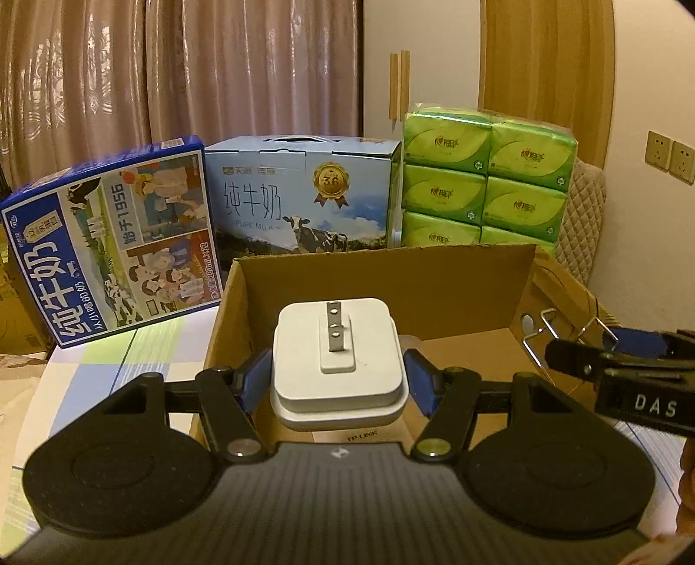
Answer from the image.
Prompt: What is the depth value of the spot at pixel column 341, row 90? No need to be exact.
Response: 118 cm

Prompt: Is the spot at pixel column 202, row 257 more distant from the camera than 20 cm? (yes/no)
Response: Yes

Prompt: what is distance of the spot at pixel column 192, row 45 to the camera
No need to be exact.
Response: 92 cm

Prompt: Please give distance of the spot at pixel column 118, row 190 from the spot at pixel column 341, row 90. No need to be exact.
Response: 114 cm

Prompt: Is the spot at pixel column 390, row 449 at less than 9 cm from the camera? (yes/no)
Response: Yes

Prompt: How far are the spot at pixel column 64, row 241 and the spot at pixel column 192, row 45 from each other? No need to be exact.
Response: 109 cm

